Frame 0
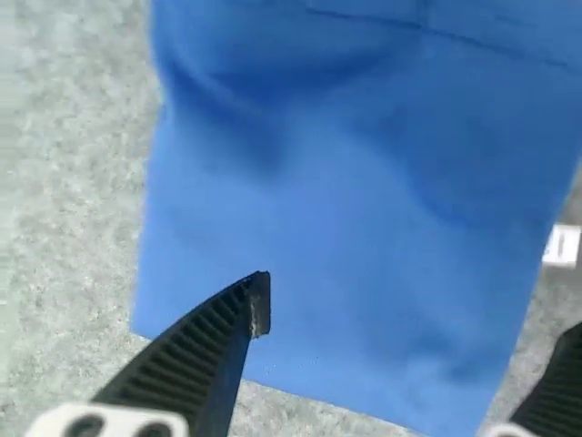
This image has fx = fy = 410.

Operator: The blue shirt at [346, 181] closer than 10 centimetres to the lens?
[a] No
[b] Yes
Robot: a
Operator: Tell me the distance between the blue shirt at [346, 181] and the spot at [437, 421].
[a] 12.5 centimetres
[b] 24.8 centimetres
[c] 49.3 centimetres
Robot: a
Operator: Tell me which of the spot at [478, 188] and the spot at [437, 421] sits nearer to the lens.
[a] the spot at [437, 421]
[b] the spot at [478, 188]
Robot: b
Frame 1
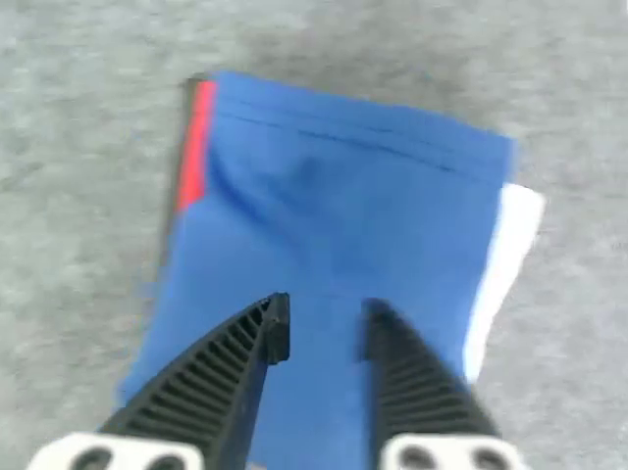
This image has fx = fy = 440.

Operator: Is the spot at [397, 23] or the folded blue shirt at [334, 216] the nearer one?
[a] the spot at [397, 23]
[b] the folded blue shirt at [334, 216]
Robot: b
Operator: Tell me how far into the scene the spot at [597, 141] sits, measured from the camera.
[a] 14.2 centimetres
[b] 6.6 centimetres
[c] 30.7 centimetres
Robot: c
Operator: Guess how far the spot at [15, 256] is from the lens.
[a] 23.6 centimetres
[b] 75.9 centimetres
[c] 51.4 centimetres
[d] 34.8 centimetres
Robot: a
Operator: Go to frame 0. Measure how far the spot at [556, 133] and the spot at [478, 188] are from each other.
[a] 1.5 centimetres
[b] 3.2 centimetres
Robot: b
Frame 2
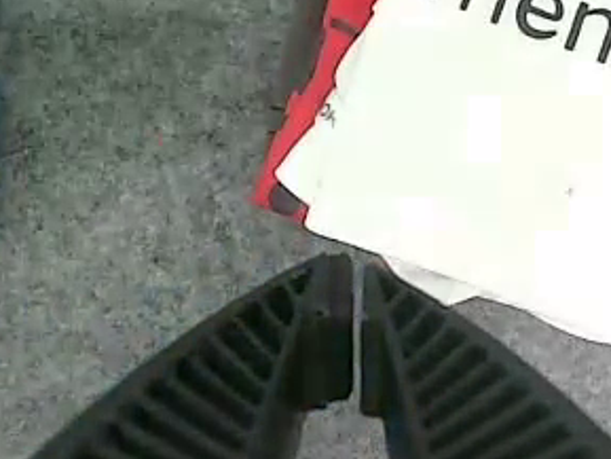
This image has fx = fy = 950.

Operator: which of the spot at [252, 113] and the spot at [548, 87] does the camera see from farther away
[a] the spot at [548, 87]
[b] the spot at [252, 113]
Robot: b
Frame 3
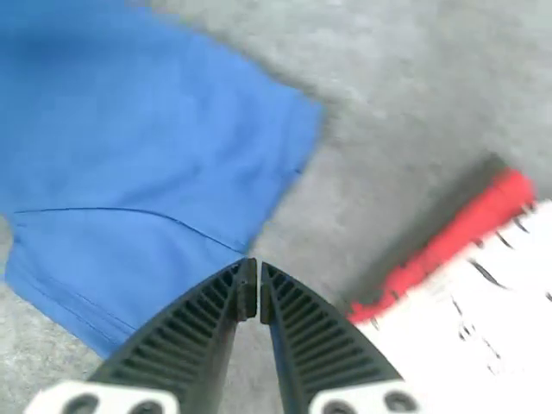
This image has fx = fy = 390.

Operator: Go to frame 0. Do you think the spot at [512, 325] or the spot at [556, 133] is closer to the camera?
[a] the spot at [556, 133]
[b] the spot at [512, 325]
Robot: a
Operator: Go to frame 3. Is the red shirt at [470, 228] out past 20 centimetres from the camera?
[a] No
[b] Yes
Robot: b
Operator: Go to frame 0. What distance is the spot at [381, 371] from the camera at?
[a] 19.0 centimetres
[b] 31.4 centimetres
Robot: a
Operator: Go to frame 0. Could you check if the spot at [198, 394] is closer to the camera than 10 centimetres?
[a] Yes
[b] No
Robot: a
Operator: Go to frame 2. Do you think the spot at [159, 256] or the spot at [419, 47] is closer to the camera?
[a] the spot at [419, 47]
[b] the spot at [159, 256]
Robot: a
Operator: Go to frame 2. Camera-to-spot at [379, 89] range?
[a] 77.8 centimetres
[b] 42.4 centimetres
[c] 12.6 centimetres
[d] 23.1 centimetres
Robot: d
